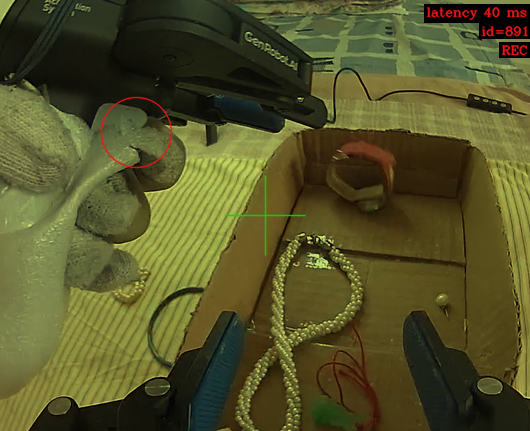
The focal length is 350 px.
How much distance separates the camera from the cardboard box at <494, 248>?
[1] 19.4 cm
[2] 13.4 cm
[1] 19.4 cm
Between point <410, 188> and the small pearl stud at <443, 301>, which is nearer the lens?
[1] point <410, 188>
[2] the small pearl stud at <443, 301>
[2] the small pearl stud at <443, 301>
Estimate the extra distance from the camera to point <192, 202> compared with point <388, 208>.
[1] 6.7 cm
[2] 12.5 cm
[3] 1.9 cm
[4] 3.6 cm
[1] 6.7 cm
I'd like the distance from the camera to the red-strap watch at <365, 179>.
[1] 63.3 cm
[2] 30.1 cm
[2] 30.1 cm
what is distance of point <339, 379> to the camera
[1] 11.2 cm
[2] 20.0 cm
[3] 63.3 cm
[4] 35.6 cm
[2] 20.0 cm
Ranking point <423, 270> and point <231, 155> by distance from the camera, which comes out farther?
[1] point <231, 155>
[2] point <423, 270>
[1] point <231, 155>
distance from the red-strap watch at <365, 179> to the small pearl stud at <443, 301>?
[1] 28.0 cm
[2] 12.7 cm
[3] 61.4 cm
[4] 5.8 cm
[2] 12.7 cm
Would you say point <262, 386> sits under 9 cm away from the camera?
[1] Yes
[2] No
[2] No
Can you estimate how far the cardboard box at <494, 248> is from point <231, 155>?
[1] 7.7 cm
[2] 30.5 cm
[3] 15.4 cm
[2] 30.5 cm
